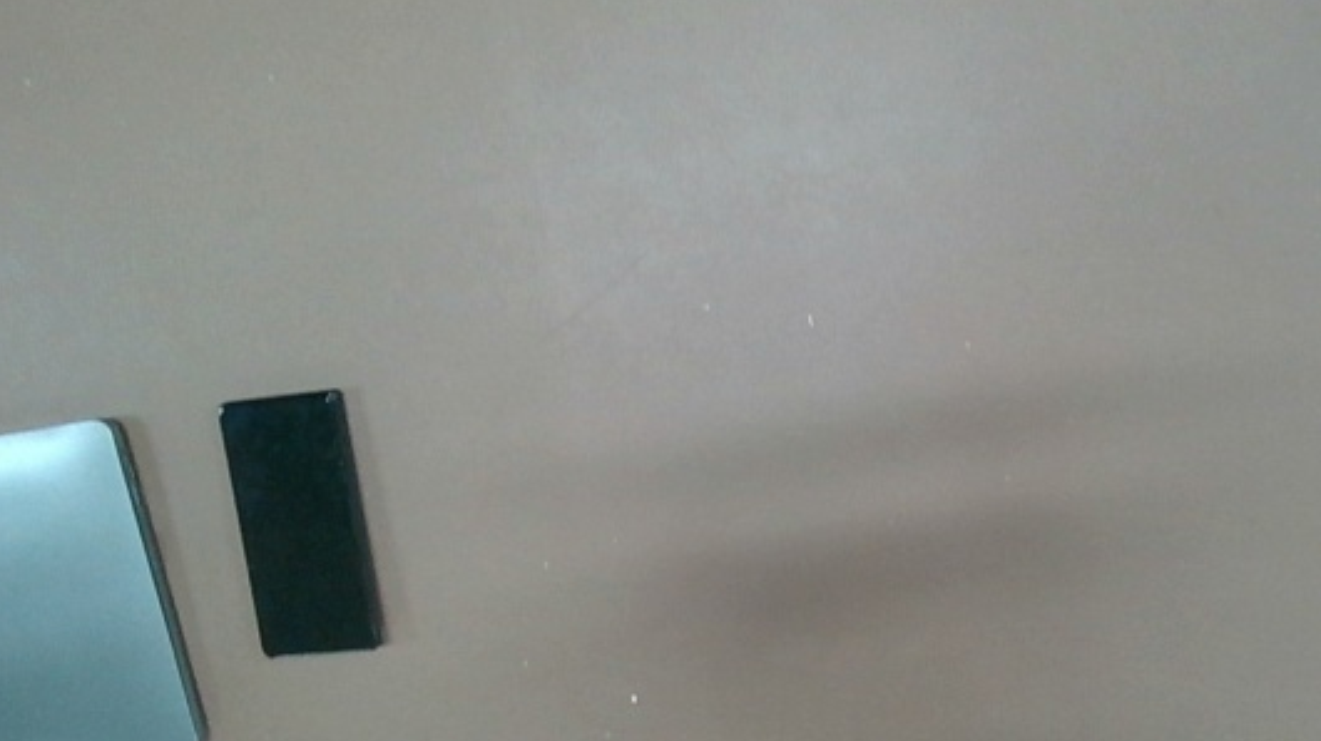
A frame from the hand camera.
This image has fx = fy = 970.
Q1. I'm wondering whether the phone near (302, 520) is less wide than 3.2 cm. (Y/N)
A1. N

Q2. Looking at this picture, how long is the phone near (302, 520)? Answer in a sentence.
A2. The physical length of the phone near (302, 520) comes to roughly 15.8 cm.

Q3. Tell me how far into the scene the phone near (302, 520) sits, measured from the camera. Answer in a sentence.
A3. The distance between the lens and the phone near (302, 520) is 57.1 cm.

